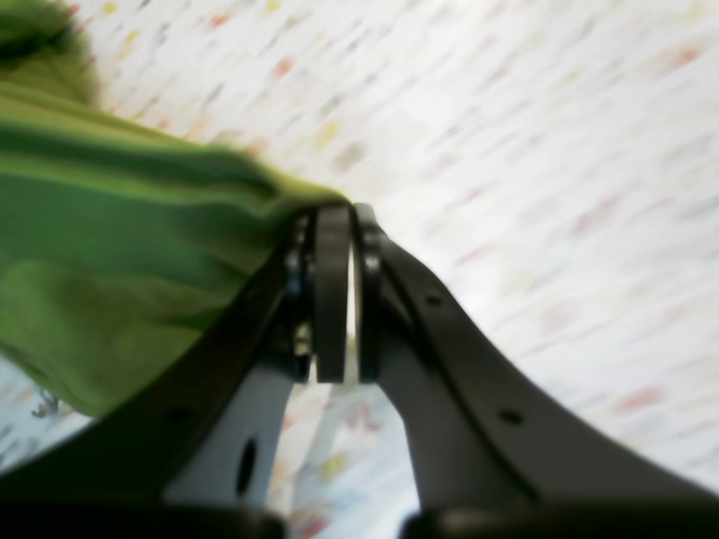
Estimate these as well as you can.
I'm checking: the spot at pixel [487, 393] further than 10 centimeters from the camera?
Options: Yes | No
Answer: No
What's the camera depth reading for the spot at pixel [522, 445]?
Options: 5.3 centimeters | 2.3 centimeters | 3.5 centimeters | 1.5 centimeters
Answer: 5.3 centimeters
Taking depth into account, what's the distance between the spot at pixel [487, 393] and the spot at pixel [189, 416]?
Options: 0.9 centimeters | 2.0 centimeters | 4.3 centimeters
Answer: 4.3 centimeters
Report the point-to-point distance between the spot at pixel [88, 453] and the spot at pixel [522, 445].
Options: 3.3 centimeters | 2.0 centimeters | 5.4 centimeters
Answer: 5.4 centimeters
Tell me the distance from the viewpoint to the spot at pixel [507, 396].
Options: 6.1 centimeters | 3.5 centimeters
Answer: 6.1 centimeters
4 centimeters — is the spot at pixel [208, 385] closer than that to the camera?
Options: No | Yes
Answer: No
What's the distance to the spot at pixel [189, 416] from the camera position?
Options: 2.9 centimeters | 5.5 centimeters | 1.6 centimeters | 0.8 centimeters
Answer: 5.5 centimeters
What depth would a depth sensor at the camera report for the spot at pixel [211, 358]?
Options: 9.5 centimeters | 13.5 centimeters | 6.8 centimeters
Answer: 6.8 centimeters
